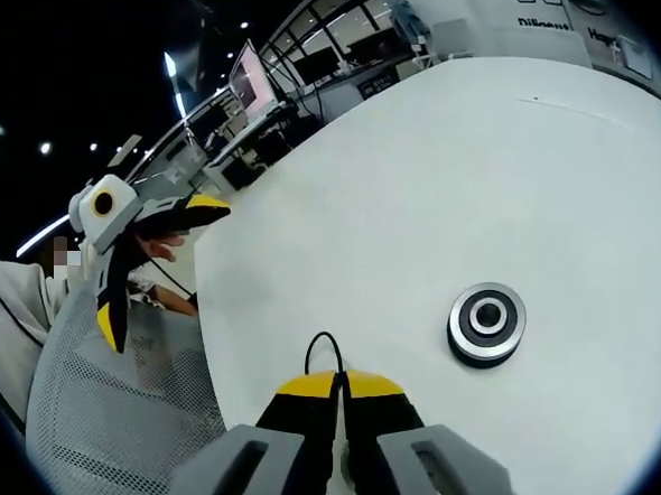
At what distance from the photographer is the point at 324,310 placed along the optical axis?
0.176 m

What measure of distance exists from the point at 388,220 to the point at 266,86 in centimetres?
61.5

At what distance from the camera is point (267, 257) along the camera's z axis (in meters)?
0.273

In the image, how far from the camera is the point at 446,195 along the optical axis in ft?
0.621

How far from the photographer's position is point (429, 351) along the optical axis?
115 millimetres

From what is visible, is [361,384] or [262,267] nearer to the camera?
[361,384]

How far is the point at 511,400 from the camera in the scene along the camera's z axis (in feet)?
0.235

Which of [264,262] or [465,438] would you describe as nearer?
[465,438]

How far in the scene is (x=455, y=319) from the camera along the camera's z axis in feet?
0.338

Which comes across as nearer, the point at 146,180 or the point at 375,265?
the point at 375,265

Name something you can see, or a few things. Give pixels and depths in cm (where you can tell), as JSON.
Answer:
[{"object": "ring", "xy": [320, 349]}, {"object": "wheel", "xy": [487, 316], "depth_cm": 9.3}]

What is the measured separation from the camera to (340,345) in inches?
5.83

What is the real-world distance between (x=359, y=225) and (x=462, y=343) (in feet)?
0.489

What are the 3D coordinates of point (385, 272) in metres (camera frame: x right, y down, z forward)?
(0.041, 0.018, 0.170)

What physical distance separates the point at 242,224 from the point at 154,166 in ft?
18.643

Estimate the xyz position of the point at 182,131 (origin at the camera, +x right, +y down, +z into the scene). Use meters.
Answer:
(-3.344, -2.664, 4.129)

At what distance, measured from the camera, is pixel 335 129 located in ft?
1.656

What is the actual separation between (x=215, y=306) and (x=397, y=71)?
2.350 m
